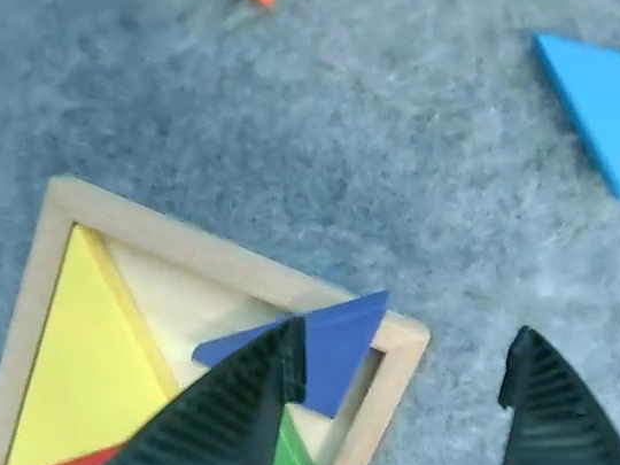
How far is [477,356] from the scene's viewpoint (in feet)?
0.505

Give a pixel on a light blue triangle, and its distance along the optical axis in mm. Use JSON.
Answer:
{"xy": [612, 94], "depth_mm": 127}

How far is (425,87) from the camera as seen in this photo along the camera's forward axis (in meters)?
0.143

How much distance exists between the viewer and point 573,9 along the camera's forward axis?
5.25 inches

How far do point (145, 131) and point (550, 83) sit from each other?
117 millimetres

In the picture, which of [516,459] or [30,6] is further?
[30,6]

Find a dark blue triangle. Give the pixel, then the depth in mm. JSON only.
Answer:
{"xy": [331, 348], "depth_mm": 142}

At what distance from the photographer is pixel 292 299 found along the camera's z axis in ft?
0.502

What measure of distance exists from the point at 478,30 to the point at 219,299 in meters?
0.108

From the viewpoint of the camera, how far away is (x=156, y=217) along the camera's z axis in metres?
0.158

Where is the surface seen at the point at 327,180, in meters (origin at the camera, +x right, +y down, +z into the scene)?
(0.005, -0.015, 0.153)

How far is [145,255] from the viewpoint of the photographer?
165 millimetres

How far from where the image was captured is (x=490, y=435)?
0.518 ft

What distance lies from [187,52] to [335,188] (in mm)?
58

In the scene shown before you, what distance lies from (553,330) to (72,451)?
6.20 inches

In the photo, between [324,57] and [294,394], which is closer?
[294,394]

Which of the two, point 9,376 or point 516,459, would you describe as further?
point 9,376

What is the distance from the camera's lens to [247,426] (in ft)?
0.299

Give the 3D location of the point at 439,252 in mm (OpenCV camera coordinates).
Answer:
(38, 6, 150)
